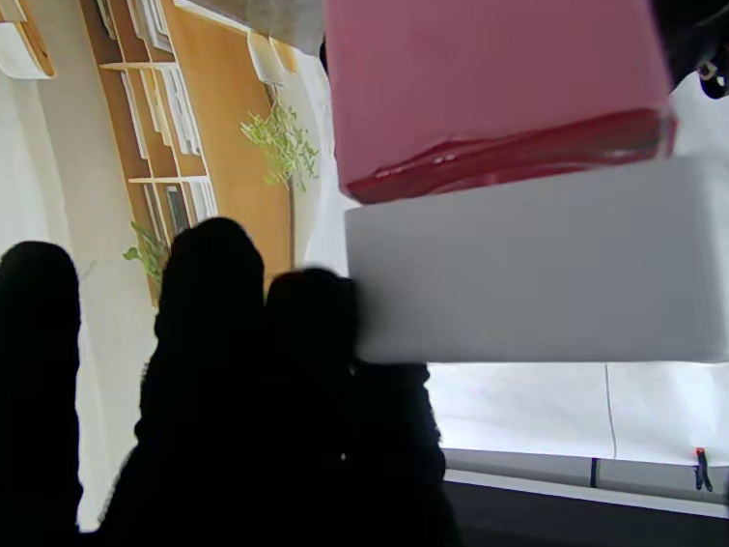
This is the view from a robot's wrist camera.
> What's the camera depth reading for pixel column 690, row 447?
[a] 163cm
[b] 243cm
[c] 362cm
[a]
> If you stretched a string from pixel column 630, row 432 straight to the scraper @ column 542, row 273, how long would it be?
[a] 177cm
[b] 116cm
[a]
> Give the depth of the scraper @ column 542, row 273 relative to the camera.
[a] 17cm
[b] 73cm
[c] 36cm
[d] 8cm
[d]
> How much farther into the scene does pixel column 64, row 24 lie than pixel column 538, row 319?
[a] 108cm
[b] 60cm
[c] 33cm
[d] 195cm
[c]
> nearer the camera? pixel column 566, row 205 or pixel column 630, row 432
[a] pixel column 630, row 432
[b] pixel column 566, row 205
[b]
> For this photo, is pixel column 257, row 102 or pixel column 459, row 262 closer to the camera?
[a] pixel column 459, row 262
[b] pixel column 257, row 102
[a]
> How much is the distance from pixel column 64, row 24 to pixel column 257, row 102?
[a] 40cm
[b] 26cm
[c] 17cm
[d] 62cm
[b]
